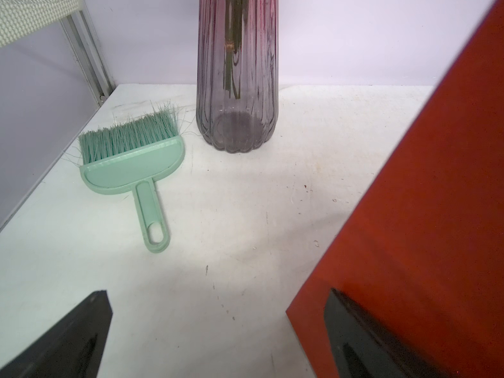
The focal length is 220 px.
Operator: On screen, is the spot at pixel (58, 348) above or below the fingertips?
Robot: below
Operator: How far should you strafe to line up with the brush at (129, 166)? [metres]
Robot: 0.11 m left
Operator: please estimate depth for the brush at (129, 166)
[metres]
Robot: 0.25 m
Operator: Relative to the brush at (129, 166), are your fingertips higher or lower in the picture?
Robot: lower
